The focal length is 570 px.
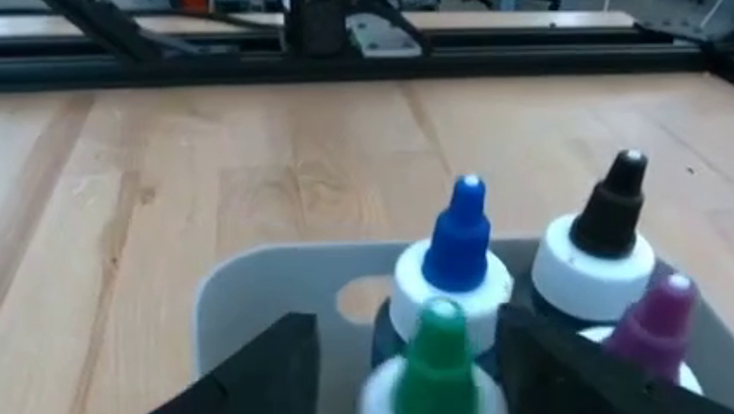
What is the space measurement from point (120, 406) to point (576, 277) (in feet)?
0.555

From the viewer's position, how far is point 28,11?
0.532 m

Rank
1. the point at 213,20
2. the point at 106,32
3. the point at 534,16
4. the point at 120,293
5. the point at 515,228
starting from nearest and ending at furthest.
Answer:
the point at 120,293 < the point at 515,228 < the point at 106,32 < the point at 213,20 < the point at 534,16

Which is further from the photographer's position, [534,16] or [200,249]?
[534,16]

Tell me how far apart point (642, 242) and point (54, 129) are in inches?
14.58

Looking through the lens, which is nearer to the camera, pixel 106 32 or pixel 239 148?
pixel 239 148

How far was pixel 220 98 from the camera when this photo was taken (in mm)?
429

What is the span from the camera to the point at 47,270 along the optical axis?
0.868 feet

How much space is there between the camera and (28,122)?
1.259ft

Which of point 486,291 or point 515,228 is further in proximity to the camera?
point 515,228

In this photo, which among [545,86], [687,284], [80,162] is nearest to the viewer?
[687,284]

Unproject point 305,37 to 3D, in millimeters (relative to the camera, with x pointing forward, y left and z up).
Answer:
(450, 49, 134)

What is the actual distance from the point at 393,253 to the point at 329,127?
9.57 inches

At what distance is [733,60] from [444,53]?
261mm

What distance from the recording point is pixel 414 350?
9.4 cm

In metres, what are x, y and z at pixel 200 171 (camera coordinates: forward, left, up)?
(0.343, 0.102, 0.022)

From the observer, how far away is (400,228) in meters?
0.307

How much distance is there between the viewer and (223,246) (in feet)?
0.938

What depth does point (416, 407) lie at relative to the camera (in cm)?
9.3

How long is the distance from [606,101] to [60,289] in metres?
0.409

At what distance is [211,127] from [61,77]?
0.134 metres

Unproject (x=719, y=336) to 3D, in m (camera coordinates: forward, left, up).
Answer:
(0.142, -0.089, -0.033)

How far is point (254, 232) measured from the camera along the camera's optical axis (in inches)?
11.69
